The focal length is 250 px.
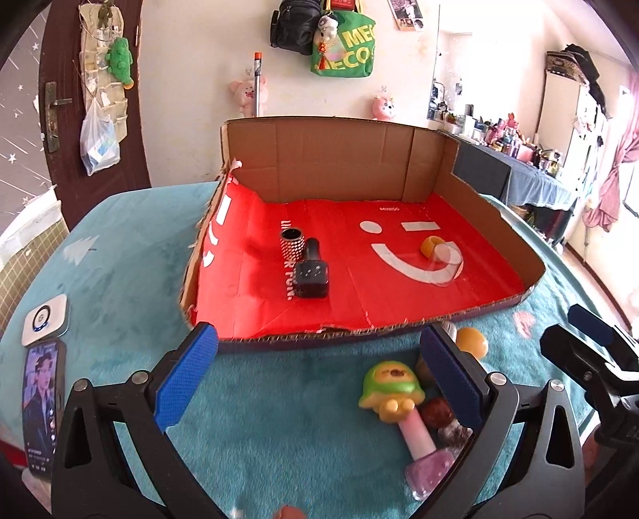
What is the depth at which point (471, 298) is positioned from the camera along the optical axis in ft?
0.798

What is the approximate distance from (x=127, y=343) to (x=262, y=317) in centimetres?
14.0

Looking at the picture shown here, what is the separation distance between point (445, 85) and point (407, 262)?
1.591 metres

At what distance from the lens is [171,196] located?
1.330ft

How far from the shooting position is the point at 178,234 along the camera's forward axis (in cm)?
31.1

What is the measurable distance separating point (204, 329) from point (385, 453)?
148mm

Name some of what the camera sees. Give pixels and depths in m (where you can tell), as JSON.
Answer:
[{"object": "orange ring", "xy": [431, 246]}, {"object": "pink nail polish", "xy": [427, 462]}, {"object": "black bottle", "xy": [310, 270], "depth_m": 0.236}, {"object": "clear glass", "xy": [446, 259]}, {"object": "cardboard tray", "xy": [320, 163], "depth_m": 0.353}, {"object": "green-capped toy bottle", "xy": [389, 389], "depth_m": 0.140}]

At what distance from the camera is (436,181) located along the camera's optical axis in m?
0.399

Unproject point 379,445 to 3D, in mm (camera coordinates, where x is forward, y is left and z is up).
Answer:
(132, -44, -135)

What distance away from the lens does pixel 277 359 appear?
0.610 feet

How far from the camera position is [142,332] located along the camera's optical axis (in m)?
0.185

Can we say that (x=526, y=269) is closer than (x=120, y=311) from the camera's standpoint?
No

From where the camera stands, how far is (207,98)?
1.037 metres

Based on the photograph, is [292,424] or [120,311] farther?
[120,311]

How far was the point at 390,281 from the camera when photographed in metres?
0.259

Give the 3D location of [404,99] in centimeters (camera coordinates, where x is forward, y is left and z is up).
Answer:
(121.3, -52.7, 94.5)

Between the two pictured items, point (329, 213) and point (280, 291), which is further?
point (329, 213)

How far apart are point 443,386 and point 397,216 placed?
328 mm
